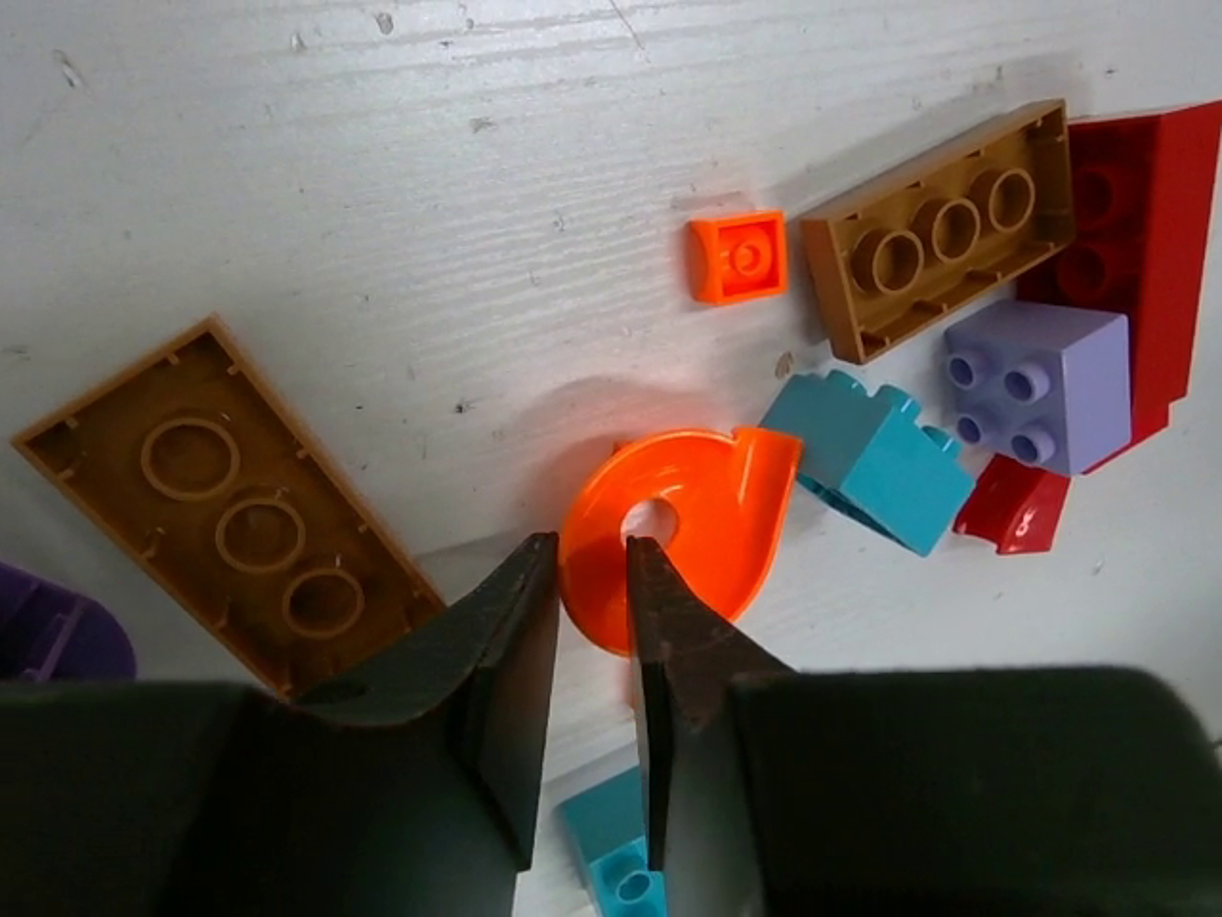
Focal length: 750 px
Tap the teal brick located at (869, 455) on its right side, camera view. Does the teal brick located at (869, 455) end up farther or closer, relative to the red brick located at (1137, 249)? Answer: farther
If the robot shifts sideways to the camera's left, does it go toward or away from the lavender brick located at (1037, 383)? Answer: away from
